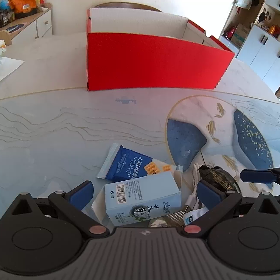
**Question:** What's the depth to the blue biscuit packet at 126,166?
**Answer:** 0.182 m

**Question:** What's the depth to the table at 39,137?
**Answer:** 0.197 m

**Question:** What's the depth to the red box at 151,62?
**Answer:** 0.240 m

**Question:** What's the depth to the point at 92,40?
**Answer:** 0.181 m

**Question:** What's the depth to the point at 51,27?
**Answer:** 0.750 m

